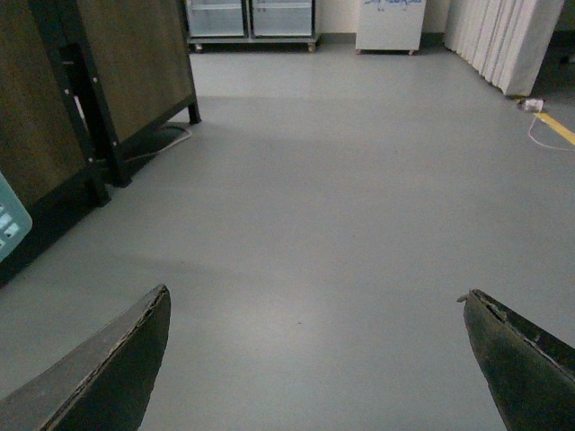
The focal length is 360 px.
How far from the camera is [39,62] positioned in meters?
0.88

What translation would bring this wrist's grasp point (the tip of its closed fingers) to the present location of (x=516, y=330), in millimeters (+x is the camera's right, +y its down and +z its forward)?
(43, 2, -21)

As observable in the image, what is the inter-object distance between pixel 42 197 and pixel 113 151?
11.79 inches

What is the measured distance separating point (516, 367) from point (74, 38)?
1222 millimetres

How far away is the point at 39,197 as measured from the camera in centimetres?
91.3

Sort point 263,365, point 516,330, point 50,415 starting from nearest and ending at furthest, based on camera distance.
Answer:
point 50,415, point 516,330, point 263,365

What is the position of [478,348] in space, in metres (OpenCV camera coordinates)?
(0.049, 0.034, 0.092)

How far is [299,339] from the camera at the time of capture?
71.2cm

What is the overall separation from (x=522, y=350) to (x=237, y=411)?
61.0 centimetres

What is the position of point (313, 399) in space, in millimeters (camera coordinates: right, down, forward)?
(43, 308, 612)

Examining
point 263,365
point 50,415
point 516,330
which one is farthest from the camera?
point 263,365

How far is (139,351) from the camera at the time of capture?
0.263 ft

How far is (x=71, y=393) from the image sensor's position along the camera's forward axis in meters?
0.06

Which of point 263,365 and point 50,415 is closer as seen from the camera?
point 50,415

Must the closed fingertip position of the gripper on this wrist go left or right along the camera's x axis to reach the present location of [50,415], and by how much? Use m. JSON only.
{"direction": "left", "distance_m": 0.046}

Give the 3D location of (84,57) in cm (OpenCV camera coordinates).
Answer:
(-57.3, -46.1, 100.1)

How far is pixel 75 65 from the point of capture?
3.286 ft

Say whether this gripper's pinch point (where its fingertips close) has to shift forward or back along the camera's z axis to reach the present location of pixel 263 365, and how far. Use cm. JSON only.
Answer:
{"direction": "forward", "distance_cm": 56.7}

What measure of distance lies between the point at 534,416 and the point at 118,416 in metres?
0.09

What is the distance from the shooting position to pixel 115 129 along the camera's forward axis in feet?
3.80

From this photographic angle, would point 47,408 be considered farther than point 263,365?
No

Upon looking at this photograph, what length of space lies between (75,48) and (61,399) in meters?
1.20

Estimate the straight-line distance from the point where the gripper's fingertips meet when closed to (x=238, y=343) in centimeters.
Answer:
65.5

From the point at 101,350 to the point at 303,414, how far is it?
602 mm

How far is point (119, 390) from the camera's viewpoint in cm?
7.4

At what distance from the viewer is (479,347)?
92mm

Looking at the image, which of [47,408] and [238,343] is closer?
[47,408]
